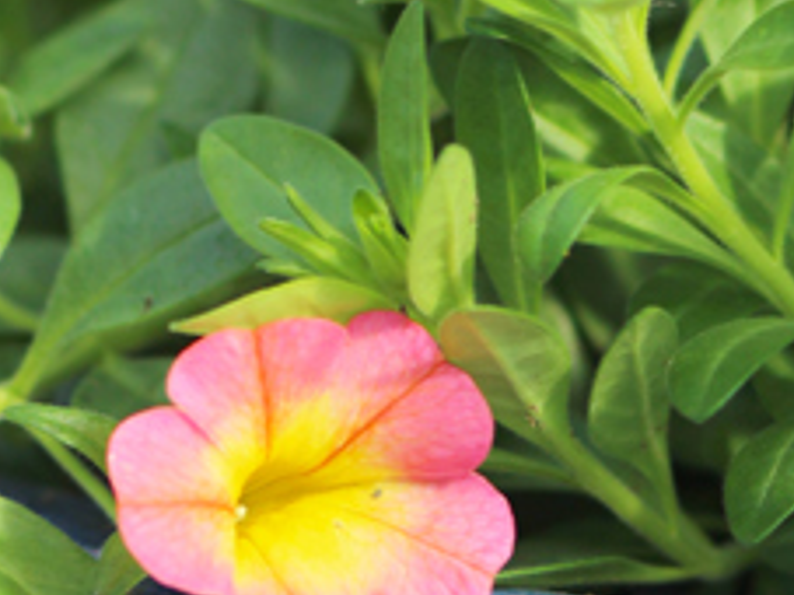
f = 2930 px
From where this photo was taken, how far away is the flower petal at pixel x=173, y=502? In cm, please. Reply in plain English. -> Approximately 19.4 cm.
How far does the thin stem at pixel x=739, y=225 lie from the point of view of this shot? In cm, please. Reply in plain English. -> Depth: 20.7 cm.
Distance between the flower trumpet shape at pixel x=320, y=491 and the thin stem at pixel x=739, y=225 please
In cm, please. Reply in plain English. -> ~3.5 cm
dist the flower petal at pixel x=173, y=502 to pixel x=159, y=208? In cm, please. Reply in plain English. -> Best guess: 4.1 cm.
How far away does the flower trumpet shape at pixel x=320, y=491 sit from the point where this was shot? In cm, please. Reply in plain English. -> About 20.3 cm from the camera.
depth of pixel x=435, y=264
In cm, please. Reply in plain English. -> That's 19.9 cm.
